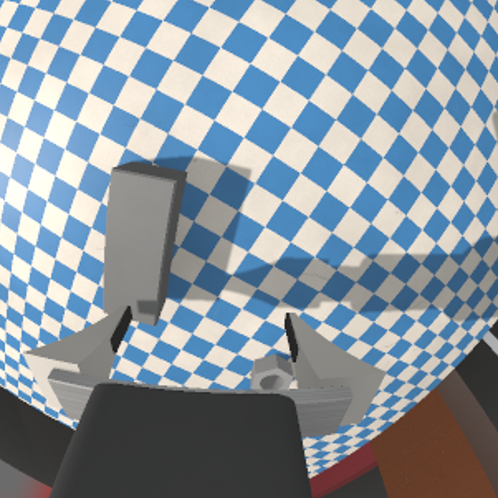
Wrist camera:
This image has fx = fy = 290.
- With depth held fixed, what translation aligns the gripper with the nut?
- 3.5 cm right, 5.6 cm down
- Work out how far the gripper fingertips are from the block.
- 4.7 cm
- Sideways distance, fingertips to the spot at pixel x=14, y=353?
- 18.2 cm left
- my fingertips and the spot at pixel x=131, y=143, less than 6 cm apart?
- no
